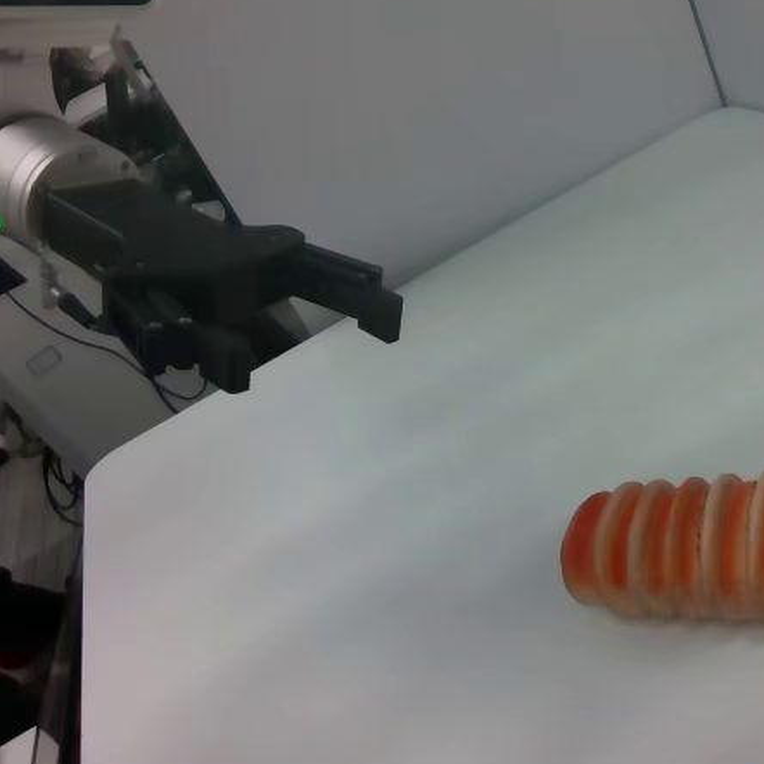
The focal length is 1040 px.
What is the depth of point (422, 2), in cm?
77.7
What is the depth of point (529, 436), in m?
0.590
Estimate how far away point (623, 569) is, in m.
0.420
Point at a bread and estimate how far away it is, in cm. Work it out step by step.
Pixel: (744, 543)
Endpoints: (745, 479), (745, 623)
Size in pixels = 623 - 479 = 144 px
True size ≈ 5.6 cm
Distance from the camera = focal length * true size / size in pixels = 1040 * 5.6 / 144 = 40.4 cm
